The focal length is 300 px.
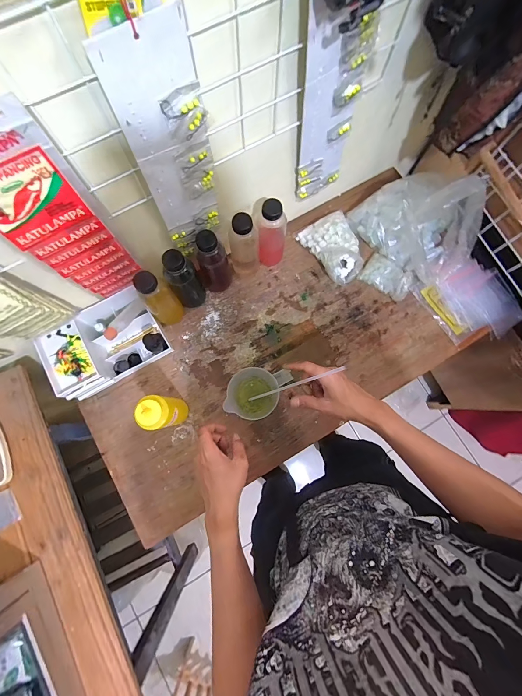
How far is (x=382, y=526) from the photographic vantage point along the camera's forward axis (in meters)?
0.33

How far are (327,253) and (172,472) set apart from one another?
601 mm

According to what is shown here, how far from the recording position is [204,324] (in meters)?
0.73

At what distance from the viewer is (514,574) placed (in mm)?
230

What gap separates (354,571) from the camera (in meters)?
0.30

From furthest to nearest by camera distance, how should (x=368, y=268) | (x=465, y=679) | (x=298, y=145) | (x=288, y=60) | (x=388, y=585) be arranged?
1. (x=368, y=268)
2. (x=298, y=145)
3. (x=288, y=60)
4. (x=388, y=585)
5. (x=465, y=679)

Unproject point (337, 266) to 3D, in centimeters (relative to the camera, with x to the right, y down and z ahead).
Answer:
(18.4, -19.5, 72.6)

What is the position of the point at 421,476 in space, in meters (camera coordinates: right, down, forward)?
(0.231, 0.184, 0.435)

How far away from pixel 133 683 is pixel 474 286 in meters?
1.05

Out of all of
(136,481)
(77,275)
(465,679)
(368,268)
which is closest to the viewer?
(465,679)

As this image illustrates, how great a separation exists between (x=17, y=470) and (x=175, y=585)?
541 mm

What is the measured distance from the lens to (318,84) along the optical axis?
43.0 cm

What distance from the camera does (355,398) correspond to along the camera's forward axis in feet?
1.56

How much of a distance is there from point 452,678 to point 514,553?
4.30 inches

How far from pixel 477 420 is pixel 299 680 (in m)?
1.37

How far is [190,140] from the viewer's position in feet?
1.29

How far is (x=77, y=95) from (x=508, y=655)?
597 millimetres

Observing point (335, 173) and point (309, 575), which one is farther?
point (335, 173)

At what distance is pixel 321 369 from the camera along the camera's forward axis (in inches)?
19.74

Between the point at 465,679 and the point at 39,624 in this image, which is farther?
the point at 39,624

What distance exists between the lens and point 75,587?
1.773ft

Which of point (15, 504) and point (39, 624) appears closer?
point (39, 624)

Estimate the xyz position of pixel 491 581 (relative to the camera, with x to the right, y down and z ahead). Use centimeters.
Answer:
(17.9, 18.2, 23.5)
